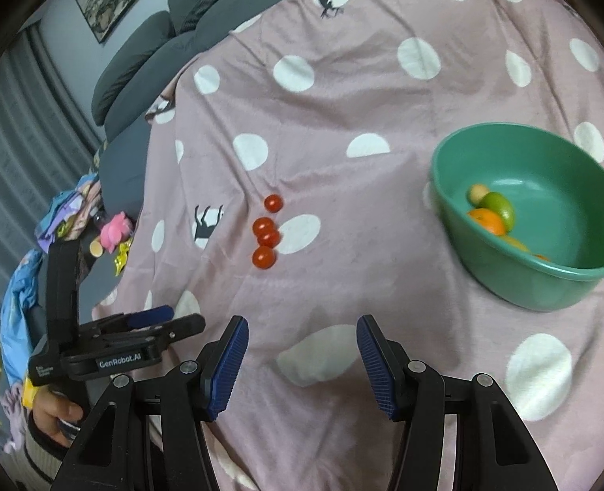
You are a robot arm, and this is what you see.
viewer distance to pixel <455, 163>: 20.3 cm
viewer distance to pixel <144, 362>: 13.0 cm
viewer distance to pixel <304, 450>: 12.6 cm
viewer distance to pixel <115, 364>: 11.4 cm
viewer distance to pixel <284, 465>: 12.2 cm
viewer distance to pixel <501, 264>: 11.2 cm
